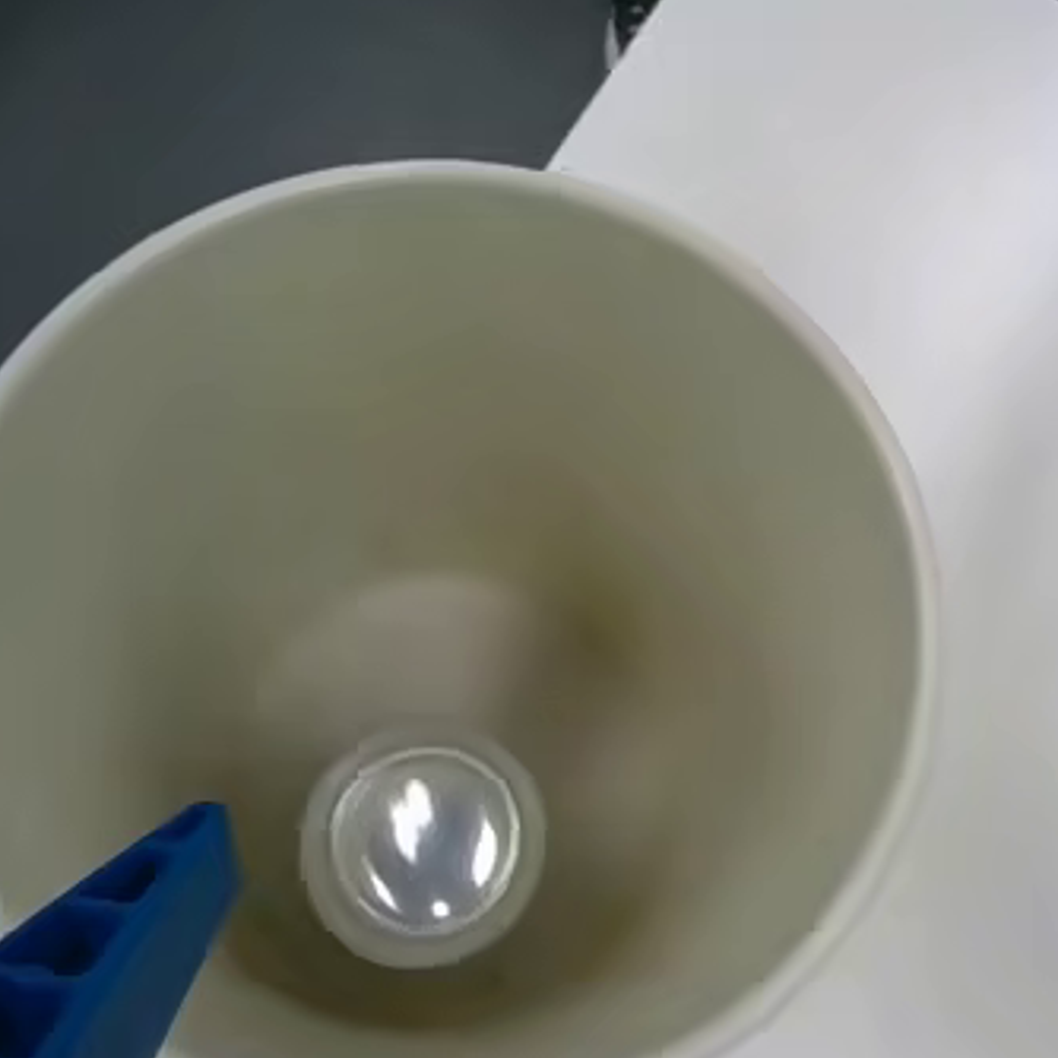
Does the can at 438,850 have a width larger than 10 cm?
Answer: no
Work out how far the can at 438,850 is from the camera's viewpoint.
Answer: ~40.0 cm
